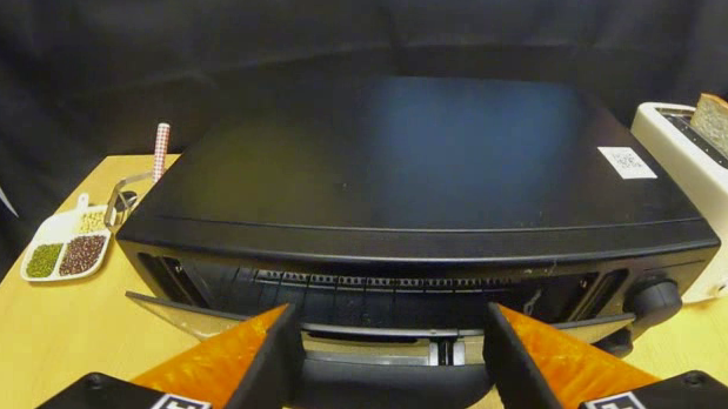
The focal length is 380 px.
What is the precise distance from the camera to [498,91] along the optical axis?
0.953 feet

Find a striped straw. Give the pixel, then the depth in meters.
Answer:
(162, 135), 0.330 meters

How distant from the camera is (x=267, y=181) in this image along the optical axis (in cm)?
19.9

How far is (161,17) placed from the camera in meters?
0.408

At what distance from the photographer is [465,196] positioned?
0.177m

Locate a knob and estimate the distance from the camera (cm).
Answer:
(653,300), 14.4 cm

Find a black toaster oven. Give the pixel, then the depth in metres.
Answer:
(414, 189), 0.184 metres

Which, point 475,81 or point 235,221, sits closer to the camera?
point 235,221

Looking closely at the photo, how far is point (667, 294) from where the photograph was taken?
0.143 m

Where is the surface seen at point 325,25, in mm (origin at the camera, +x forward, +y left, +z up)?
(437, 55, 263)

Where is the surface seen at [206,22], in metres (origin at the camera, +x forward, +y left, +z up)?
(0.423, 0.221, 0.270)

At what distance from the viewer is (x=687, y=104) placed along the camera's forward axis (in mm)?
505

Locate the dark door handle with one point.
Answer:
(389,391)

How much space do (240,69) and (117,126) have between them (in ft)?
0.838

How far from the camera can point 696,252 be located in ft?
0.424

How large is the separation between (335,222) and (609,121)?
0.223 meters

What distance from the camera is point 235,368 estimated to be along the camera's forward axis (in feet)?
0.328

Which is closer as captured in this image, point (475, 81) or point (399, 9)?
point (475, 81)

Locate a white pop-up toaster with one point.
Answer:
[726, 198]

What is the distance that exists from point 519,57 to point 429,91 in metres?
0.270

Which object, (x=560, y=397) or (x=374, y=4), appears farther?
(x=374, y=4)

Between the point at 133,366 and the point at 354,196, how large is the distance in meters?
0.292
